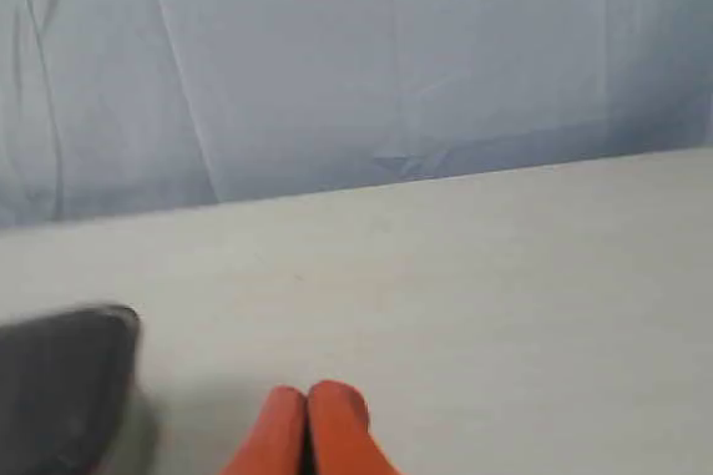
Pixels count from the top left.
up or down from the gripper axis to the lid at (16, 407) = down
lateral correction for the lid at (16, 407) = left
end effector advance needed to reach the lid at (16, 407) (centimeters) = 18.5
